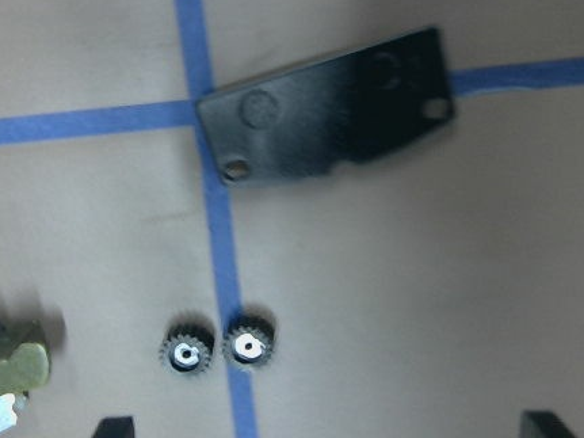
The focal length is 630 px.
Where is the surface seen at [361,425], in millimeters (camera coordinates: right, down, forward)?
(30, 91, 281)

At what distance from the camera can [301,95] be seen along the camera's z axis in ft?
0.732

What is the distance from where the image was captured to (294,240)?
0.251 m

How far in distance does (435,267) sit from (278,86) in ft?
0.320

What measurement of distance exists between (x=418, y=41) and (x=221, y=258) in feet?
0.367

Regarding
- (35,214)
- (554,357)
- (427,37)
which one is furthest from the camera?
(554,357)

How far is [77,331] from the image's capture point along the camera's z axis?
10.39 inches

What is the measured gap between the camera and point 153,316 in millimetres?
262

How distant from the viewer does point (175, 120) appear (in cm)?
23.4

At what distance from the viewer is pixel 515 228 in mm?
250

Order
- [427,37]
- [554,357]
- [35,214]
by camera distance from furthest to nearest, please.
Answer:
[554,357] > [35,214] > [427,37]

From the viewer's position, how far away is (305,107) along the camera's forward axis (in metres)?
0.224

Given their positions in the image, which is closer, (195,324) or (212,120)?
(212,120)

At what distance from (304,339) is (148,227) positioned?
0.080 m

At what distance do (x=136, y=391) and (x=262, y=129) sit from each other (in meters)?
0.130

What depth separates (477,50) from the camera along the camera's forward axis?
22.7 cm

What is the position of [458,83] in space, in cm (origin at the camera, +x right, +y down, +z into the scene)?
(6.1, -5.0, 23.1)

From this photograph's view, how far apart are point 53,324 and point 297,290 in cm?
10.4

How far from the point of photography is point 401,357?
269 millimetres

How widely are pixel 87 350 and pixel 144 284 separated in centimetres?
4.1

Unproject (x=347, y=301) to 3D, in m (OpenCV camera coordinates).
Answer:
(0.023, 0.034, 0.260)

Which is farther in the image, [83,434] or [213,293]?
[83,434]
